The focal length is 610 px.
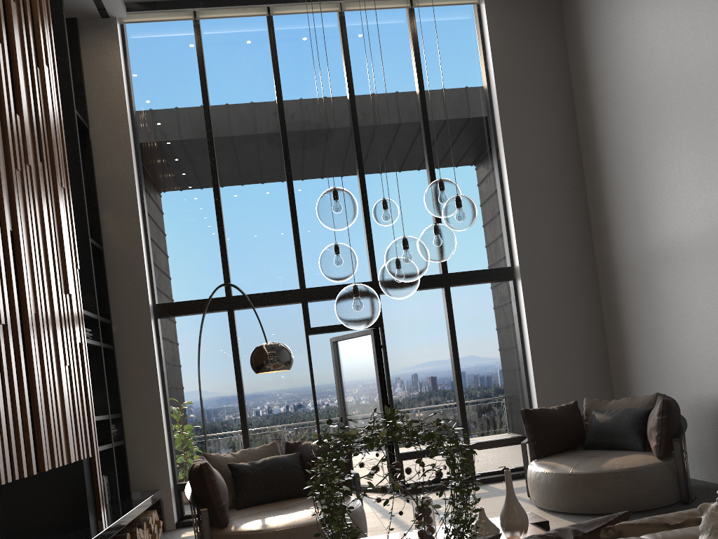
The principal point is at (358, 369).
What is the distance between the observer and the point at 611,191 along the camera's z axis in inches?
270

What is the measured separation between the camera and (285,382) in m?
7.20

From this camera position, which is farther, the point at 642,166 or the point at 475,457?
the point at 475,457

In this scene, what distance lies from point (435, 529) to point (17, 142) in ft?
12.8

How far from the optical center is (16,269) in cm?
410

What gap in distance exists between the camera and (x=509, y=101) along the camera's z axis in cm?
735

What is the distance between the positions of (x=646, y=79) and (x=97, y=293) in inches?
239

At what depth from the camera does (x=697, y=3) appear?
522 centimetres

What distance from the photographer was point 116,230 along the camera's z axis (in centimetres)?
680

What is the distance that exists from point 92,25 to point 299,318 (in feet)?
13.0

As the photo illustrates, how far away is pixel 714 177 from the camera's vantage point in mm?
5269

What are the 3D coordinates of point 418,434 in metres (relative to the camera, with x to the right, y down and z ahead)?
(0.13, 0.14, 1.29)

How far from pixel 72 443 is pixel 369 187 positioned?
4.51 metres

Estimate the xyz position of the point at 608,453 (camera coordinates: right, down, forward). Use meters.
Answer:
(2.31, 0.78, 5.69)

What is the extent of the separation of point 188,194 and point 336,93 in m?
2.16

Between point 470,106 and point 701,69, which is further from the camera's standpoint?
point 470,106

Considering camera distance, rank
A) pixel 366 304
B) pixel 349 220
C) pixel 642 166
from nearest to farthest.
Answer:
pixel 366 304, pixel 349 220, pixel 642 166

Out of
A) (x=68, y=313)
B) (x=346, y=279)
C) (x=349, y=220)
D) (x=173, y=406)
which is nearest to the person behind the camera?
(x=349, y=220)

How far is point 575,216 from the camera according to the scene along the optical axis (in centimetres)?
738

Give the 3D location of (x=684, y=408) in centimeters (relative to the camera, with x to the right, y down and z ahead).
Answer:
(321, 38, 604)

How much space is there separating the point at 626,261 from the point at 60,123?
228 inches

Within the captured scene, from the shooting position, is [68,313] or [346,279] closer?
[346,279]

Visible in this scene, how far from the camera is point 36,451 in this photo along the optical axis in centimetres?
408
